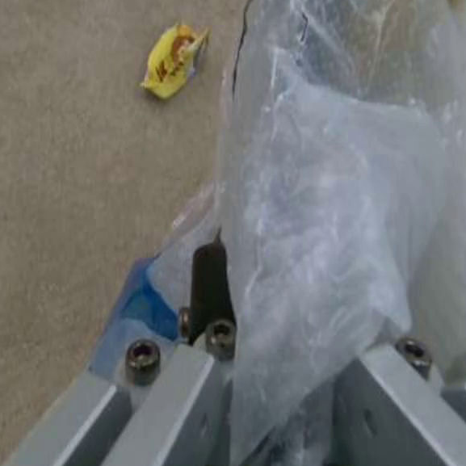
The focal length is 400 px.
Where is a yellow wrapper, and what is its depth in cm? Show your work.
Pixel: (172, 60)
Endpoints: (149, 51), (194, 70)
Apparent size = √((194 − 149)² + (70 − 51)²) = 49 px
Actual size ≈ 5.7 cm
Depth = focal length × actual size ÷ apparent size = 400 × 5.7 ÷ 49 = 46.5 cm
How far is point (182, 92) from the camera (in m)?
0.483
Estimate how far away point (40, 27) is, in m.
0.460
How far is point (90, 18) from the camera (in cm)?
48.1
